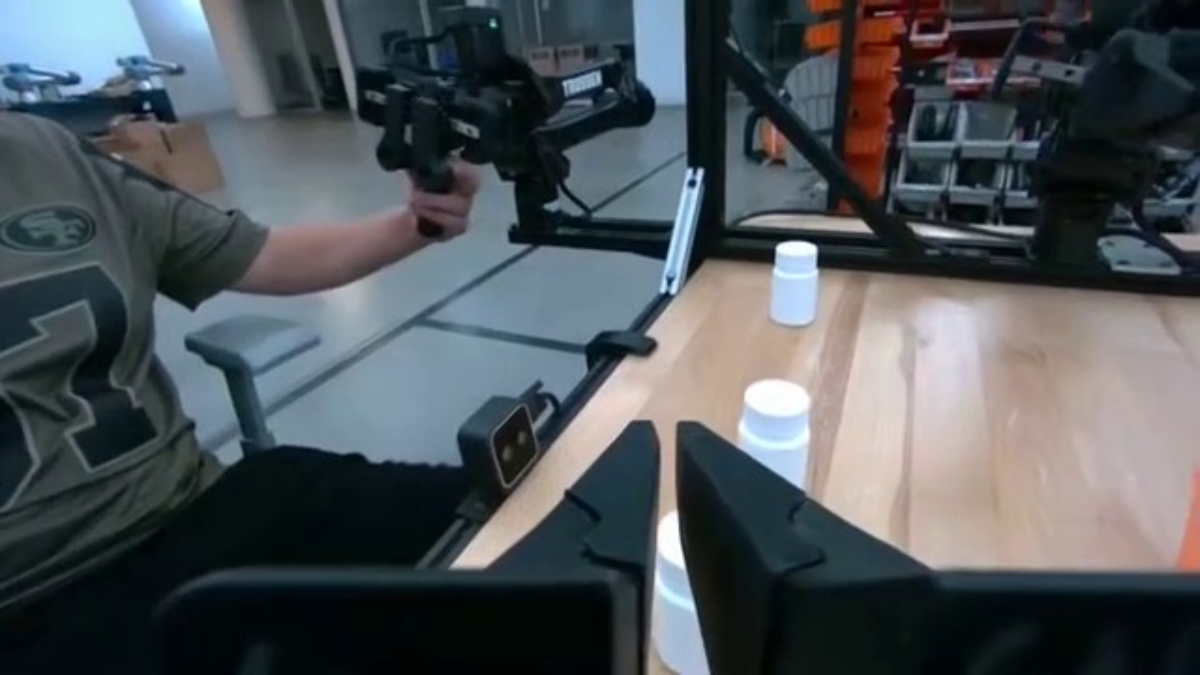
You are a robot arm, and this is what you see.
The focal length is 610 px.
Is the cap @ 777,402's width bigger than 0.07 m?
no
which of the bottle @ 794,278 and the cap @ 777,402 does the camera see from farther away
the bottle
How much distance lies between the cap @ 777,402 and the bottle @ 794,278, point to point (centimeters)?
about 23.3 cm
